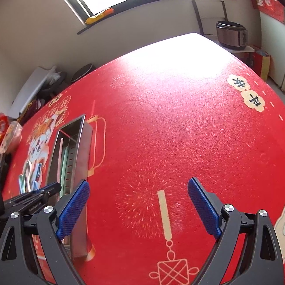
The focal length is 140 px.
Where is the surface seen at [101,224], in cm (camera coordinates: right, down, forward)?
(-6.4, 13.0, 18.0)

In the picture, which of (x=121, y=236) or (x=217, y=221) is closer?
(x=217, y=221)

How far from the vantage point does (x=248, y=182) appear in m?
0.134

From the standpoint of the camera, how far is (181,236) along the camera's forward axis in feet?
0.448

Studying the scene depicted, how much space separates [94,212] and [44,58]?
1.433 m

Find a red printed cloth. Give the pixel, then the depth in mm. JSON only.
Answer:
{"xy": [183, 131], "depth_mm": 209}

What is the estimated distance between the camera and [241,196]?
13.1 cm

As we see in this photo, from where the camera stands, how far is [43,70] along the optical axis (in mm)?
938

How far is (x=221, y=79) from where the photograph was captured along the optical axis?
232 mm

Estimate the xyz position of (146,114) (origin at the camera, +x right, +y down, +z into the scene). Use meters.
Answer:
(0.009, -0.053, 0.256)

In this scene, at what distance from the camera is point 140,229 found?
0.159m

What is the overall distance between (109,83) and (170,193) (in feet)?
1.156

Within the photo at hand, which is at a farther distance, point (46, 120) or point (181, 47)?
point (46, 120)

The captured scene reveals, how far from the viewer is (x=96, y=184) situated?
22.0 cm

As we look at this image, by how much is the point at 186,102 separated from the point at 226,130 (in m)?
0.091

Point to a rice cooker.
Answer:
[231, 37]

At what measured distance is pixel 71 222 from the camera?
0.072 meters

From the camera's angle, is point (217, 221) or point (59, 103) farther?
point (59, 103)

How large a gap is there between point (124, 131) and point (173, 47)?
346mm
